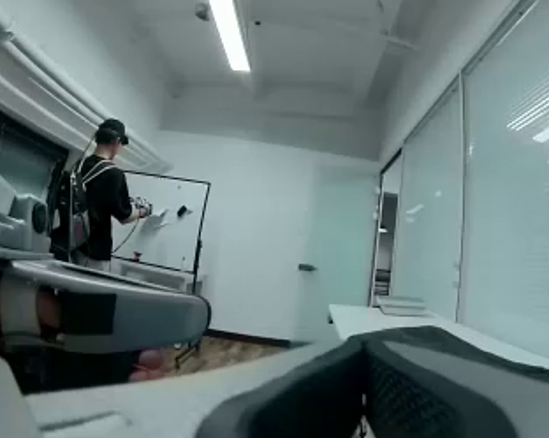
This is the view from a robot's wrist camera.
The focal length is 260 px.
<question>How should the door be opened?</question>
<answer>By its handle, gently</answer>
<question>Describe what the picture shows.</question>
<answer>A person in a black cap and dark top, wearing a backpack, stands by a whiteboard in a white-walled room with a long ceiling light.</answer>
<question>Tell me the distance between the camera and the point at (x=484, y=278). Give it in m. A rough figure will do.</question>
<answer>The camera is 0.9 m from the point at (x=484, y=278).</answer>
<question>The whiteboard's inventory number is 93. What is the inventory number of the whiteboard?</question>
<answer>93</answer>
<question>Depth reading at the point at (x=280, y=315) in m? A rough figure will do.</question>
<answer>Depth: 3.3 m.</answer>
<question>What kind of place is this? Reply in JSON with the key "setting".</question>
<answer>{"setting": "indoor room"}</answer>
